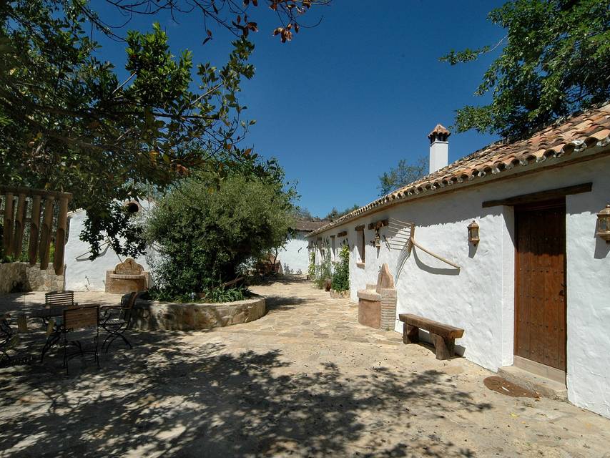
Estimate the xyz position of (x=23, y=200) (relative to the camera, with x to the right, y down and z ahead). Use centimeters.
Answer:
(-277, -28, 322)

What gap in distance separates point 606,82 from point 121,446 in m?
9.34

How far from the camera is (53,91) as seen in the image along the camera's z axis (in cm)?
406

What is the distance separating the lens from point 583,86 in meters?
6.21

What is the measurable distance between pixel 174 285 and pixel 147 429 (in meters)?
5.57

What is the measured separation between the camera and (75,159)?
189 inches

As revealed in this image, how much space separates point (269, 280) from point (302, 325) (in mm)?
11988

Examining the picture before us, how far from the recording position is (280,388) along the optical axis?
4.38m

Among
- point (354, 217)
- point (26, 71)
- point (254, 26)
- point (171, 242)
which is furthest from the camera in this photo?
point (354, 217)

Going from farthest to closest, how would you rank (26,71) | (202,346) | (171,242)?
(171,242)
(202,346)
(26,71)

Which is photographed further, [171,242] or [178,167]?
[171,242]

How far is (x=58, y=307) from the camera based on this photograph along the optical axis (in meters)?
6.85

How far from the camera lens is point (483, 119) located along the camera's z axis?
7.59 meters

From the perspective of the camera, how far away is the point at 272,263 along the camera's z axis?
2205cm

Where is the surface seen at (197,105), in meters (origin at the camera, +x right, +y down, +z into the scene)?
(-1.28, -1.46, 3.86)

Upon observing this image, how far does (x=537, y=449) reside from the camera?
3.00 metres

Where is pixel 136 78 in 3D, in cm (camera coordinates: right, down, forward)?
(-193, -172, 374)

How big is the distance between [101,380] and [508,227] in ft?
20.7

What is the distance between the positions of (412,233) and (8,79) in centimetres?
677

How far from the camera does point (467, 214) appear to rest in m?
5.54

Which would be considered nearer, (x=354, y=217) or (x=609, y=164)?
(x=609, y=164)

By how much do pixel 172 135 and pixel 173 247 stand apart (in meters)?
5.28

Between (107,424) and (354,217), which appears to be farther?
(354,217)
